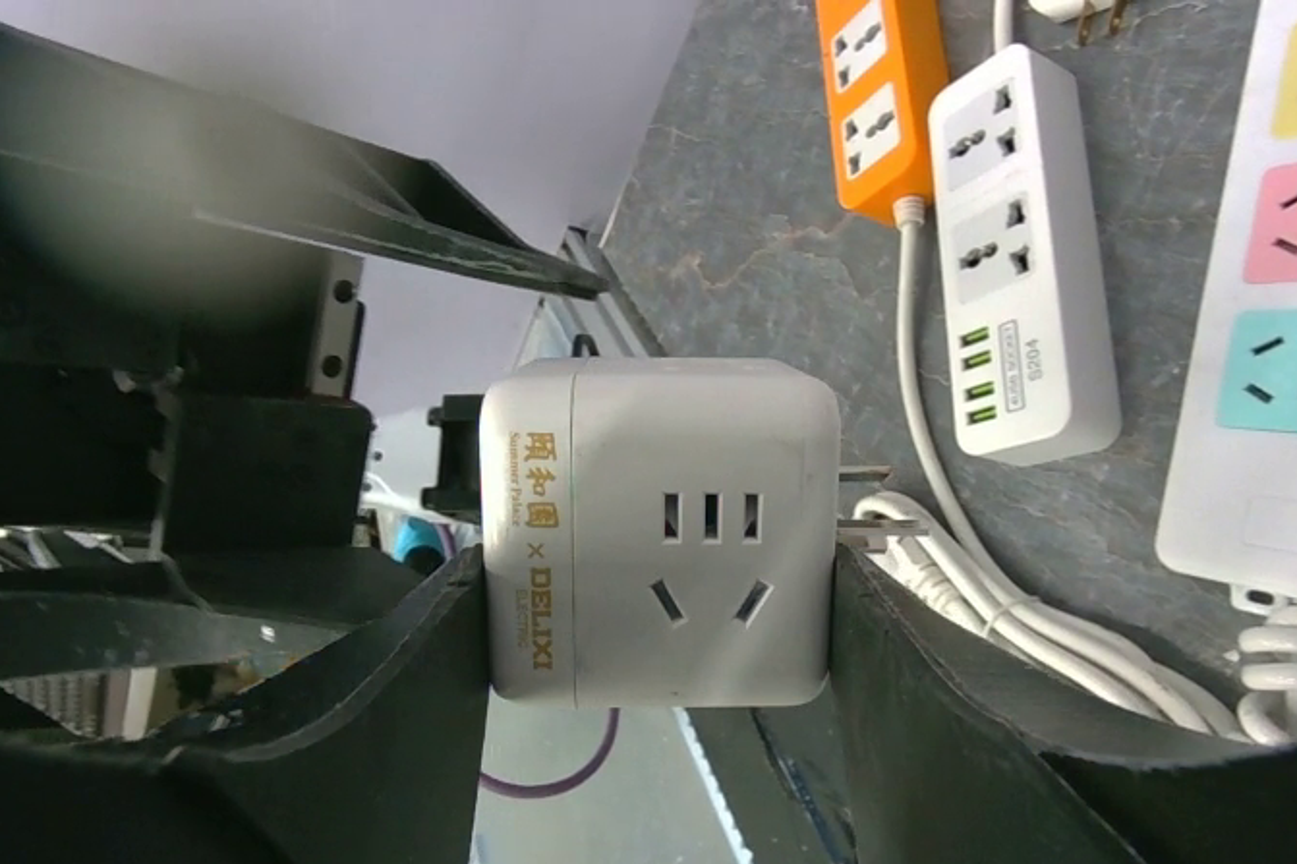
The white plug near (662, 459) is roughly 0.056m across.
